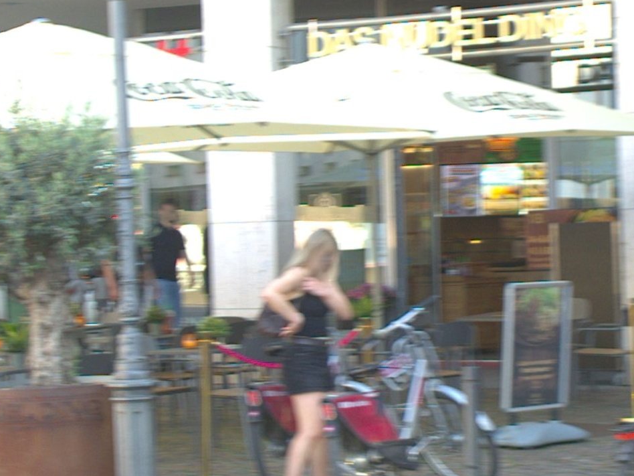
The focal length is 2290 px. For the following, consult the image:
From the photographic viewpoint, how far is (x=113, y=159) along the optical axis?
41.2 feet

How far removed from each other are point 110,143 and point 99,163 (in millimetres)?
121

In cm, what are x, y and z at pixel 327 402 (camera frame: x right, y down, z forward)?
(6, 90, 1264)

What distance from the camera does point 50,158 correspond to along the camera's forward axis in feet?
40.8

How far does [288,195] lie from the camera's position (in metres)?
22.8

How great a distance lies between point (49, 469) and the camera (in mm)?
12465

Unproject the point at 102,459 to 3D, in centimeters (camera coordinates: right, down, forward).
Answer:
(-117, 120, 1248)

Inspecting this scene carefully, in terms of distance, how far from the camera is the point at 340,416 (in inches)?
469

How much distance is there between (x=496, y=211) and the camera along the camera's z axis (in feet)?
115

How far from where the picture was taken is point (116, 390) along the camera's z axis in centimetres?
1251

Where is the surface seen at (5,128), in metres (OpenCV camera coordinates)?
(-1.72, -0.60, 12.62)

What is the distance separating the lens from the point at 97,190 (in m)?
12.5

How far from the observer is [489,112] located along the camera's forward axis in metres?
17.5
